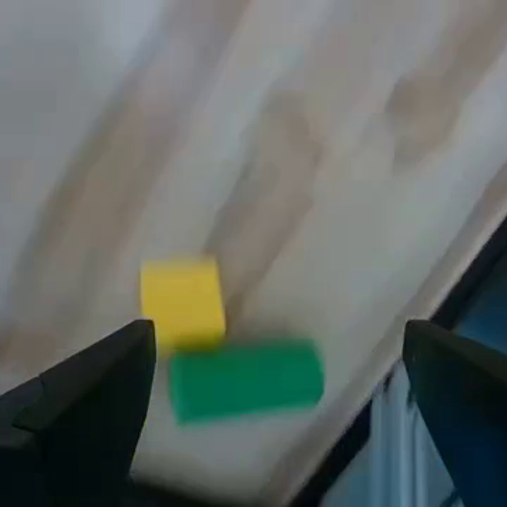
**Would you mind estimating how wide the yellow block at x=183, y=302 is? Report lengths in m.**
Roughly 0.032 meters.

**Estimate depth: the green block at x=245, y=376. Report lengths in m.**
Approximately 0.180 meters.

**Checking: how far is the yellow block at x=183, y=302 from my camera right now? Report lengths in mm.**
That's 176 millimeters.

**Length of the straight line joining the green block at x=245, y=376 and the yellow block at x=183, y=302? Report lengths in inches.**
Somewhere around 1.5 inches.

